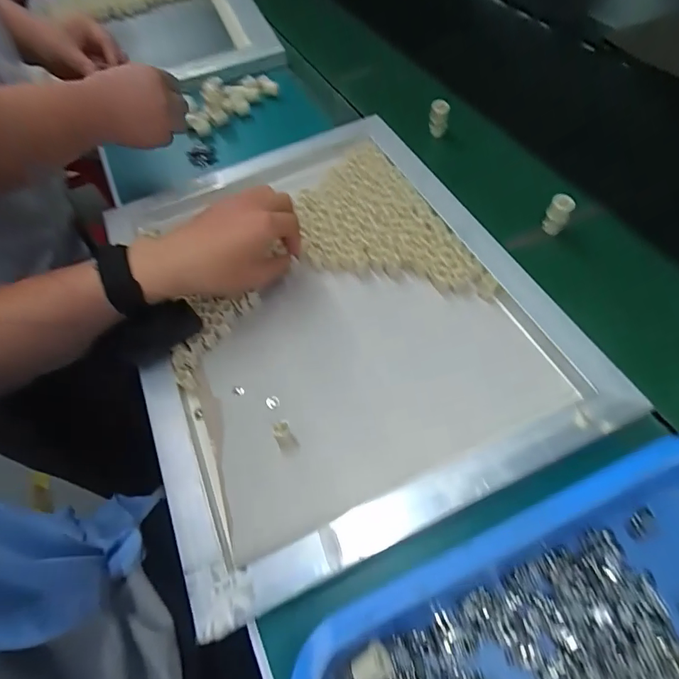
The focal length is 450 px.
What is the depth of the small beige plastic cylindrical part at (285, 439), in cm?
37.0
